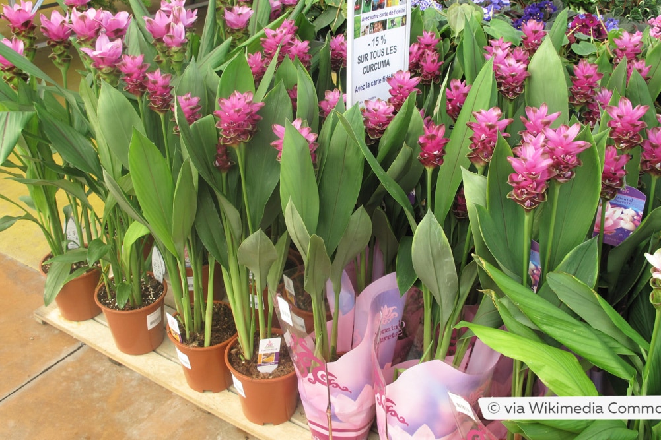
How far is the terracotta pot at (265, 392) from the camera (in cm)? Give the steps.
Endpoints: (233, 339), (288, 420)
True size ~ 18.5 cm
Apparent size = sqrt((288 - 233)**2 + (420 - 339)**2) = 98 px
Focal length ~ 610 px
Depth = focal length * true size / apparent size = 610 * 18.5 / 98 = 115.2 cm
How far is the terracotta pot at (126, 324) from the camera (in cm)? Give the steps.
Endpoints: (100, 282), (158, 347)
True size ~ 19.3 cm
Apparent size = sqrt((158 - 100)**2 + (347 - 282)**2) = 87 px
Depth = focal length * true size / apparent size = 610 * 19.3 / 87 = 135.3 cm
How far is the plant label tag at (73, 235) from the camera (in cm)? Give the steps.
Endpoints: (70, 216), (75, 248)
True size ~ 8.0 cm
Apparent size = sqrt((75 - 70)**2 + (248 - 216)**2) = 32 px
Depth = focal length * true size / apparent size = 610 * 8.0 / 32 = 152.5 cm
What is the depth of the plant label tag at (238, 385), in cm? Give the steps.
Endpoints: (232, 374), (244, 397)
True size ~ 5.0 cm
Apparent size = sqrt((244 - 232)**2 + (397 - 374)**2) = 26 px
Depth = focal length * true size / apparent size = 610 * 5.0 / 26 = 117.3 cm
